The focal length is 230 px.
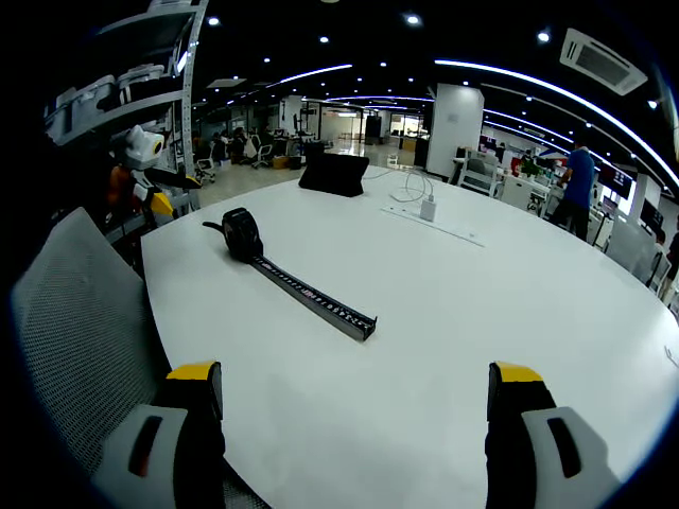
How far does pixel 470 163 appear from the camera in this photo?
8.479 ft

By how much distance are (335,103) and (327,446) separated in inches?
266.49

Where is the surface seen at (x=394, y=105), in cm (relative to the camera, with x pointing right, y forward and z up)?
(127.7, 508.9, 432.6)

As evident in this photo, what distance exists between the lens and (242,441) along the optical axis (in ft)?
0.450

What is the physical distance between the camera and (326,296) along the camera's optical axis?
0.291 metres

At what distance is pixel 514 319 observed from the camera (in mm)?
274

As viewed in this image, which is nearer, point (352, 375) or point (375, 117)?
point (352, 375)

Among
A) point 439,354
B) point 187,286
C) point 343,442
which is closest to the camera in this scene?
point 343,442

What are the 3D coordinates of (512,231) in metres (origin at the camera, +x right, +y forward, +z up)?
(0.521, 0.571, 0.093)

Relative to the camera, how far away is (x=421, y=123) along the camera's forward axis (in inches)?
197.03

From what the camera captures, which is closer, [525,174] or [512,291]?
[512,291]

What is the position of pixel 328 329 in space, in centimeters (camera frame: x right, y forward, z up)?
(-2.4, 26.3, -8.2)

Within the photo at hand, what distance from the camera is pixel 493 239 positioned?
509mm

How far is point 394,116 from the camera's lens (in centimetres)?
521.9

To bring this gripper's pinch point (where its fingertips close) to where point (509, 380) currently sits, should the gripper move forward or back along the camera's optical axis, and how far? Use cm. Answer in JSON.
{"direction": "back", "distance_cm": 5.1}

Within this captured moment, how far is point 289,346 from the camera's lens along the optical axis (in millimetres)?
238

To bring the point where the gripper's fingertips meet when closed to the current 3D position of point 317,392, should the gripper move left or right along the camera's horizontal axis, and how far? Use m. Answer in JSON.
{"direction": "left", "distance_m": 0.034}

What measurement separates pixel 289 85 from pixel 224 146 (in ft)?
8.863

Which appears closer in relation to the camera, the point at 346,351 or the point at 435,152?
the point at 346,351

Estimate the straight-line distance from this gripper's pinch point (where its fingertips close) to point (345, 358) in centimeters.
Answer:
11.3

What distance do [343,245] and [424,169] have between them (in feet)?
18.345

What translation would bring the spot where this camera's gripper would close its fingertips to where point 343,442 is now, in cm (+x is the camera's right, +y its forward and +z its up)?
(-0.8, 2.5, -9.7)

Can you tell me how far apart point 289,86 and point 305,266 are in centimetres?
703.6

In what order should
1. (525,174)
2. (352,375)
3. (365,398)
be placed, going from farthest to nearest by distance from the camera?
(525,174) > (352,375) > (365,398)

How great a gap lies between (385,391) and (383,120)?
6556 millimetres

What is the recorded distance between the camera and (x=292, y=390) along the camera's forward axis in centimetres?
19.2

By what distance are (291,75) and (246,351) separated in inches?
261.16
